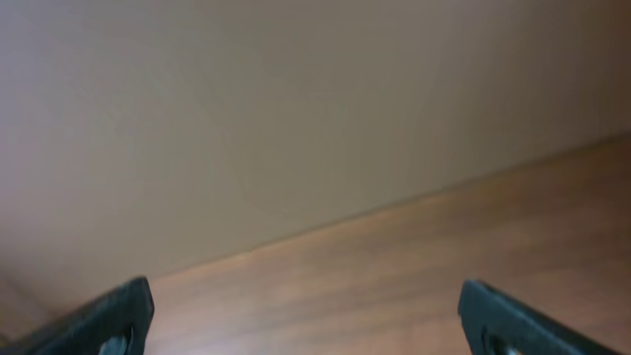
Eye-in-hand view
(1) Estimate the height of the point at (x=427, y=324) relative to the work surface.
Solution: 0.0 in
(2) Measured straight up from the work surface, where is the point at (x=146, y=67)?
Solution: 18.5 in
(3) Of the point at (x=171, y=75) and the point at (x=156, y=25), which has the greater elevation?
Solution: The point at (x=156, y=25)
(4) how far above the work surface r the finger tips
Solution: 16.7 in
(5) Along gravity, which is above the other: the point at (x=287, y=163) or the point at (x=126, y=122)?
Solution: The point at (x=126, y=122)
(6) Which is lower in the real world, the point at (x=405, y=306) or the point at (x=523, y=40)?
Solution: The point at (x=405, y=306)
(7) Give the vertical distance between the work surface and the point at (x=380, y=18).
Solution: 15.4 in
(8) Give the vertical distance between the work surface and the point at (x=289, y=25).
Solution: 17.2 in
